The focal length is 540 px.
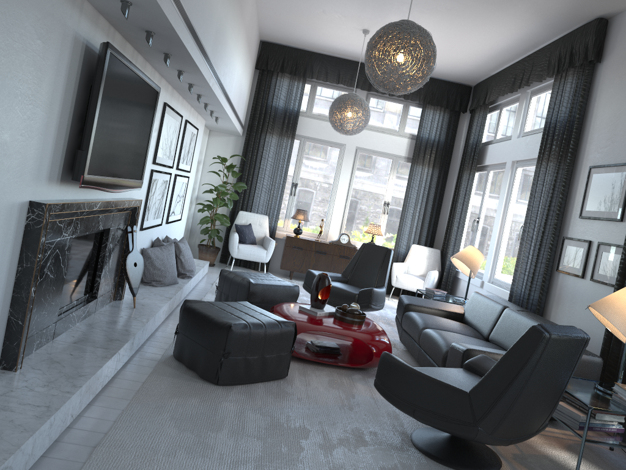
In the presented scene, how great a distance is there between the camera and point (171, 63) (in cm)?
370

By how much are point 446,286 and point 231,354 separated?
4.97 meters

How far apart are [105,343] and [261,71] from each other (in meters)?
5.63

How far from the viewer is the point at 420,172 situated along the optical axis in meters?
8.09

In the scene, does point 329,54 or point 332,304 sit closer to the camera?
point 332,304

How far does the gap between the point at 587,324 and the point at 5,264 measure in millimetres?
4149

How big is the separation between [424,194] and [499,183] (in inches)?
55.7

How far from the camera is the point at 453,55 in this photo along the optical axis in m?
6.87

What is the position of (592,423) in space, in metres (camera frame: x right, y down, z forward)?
(1.48, 1.11, 2.86)

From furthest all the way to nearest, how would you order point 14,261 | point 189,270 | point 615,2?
point 189,270
point 615,2
point 14,261

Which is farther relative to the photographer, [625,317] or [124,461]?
[625,317]

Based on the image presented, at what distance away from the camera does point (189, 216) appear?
303 inches

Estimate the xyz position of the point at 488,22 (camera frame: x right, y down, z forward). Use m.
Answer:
(1.80, -1.96, 5.58)

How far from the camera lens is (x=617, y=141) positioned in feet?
14.6

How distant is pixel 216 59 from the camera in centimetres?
429

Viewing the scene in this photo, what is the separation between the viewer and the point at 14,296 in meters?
2.41

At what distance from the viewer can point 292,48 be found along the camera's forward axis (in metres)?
7.85

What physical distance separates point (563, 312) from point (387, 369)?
2.66 meters

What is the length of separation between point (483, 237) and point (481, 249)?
0.55 feet

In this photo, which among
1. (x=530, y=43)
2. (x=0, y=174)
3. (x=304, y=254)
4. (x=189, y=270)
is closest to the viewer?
(x=0, y=174)

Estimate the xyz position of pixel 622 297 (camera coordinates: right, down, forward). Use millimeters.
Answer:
(1765, 481, 3087)

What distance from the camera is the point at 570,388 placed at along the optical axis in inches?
119

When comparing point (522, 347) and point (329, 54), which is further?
point (329, 54)
